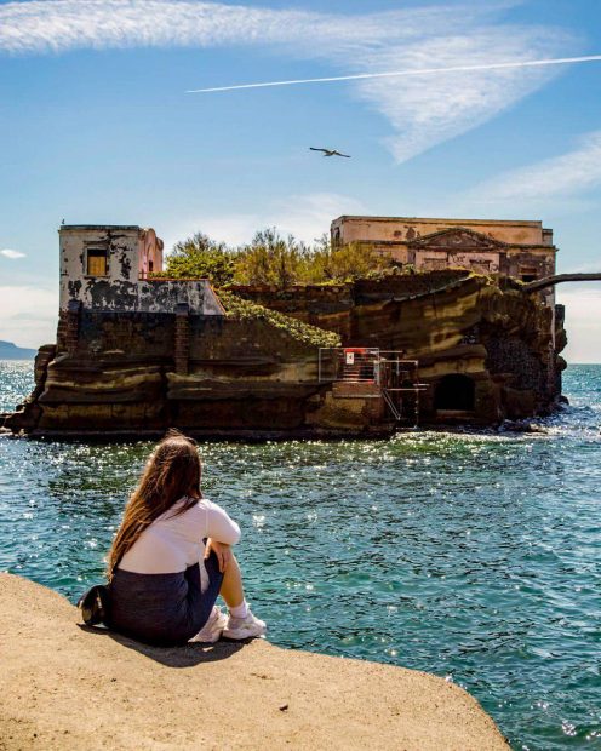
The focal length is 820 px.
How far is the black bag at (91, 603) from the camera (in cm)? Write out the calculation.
Endpoints: (93, 585), (93, 626)
Physical size ≈ 37.0 cm
Apparent size = 626 - 585 = 41 px
Depth = focal length × physical size / apparent size = 820 × 37.0 / 41 = 740.0 cm
